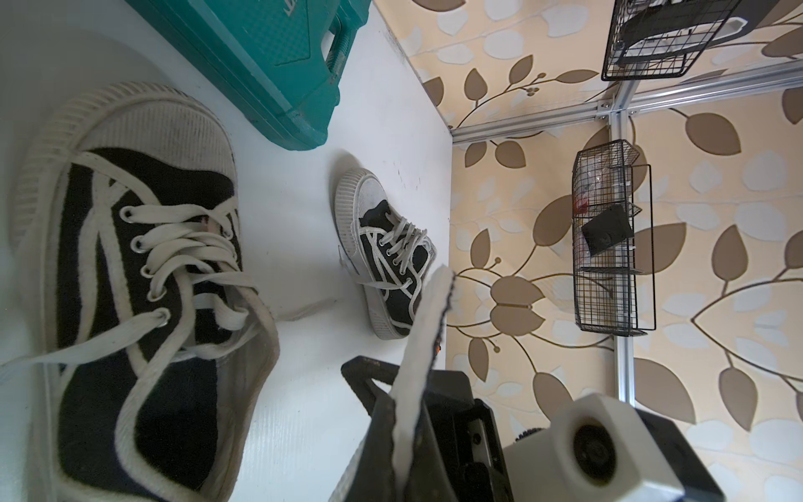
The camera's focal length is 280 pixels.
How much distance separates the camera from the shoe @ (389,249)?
~0.356 m
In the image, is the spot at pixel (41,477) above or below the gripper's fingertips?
below
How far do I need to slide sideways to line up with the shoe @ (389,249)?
0.014 m to the left
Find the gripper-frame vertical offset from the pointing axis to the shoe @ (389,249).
0.072 m down
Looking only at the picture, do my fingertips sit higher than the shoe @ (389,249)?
no
